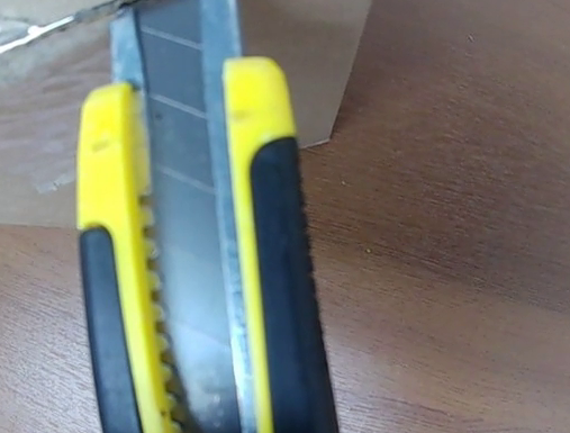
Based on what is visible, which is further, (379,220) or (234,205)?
(379,220)

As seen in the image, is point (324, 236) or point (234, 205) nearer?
point (234, 205)

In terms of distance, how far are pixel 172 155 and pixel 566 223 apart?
0.221 m

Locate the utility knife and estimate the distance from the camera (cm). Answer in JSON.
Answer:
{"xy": [200, 290], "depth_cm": 6.4}

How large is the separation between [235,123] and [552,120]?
21.8 cm

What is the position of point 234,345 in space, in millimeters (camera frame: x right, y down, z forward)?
(-7, 18, 63)

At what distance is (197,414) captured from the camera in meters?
0.062

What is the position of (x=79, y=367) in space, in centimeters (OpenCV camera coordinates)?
(-10.5, 7.8, 21.9)

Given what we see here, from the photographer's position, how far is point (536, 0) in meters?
0.219

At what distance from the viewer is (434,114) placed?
21.8cm

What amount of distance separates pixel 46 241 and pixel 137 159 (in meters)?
0.188

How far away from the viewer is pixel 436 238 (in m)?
0.216

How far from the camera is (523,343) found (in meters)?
0.212

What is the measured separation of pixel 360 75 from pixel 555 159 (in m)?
0.113

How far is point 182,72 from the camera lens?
0.069 metres

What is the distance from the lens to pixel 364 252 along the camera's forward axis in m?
0.217

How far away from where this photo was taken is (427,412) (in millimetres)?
212
